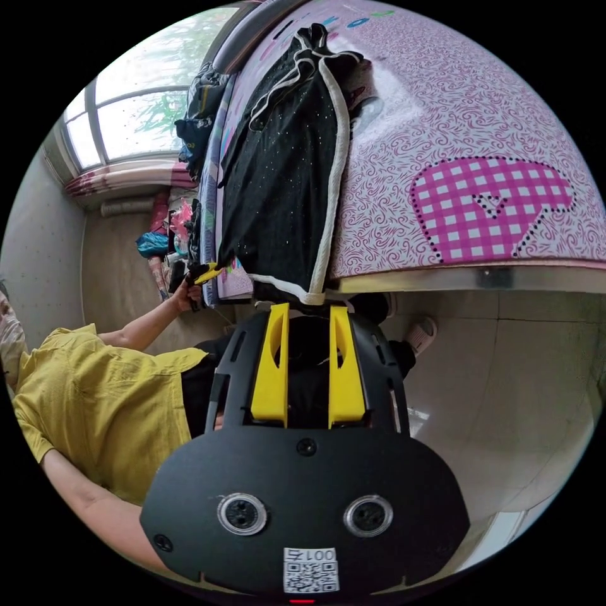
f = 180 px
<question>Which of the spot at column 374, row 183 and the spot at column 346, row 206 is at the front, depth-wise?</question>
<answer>The spot at column 374, row 183.</answer>
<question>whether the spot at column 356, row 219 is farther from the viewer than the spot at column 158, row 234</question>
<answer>No.</answer>
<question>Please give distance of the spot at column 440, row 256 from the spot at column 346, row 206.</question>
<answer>Approximately 112 millimetres.</answer>
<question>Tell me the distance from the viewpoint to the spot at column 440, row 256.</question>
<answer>Approximately 107 millimetres.</answer>
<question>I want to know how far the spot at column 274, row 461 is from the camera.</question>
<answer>Approximately 40 millimetres.</answer>
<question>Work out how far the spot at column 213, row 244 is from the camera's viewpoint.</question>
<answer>Approximately 930 millimetres.</answer>
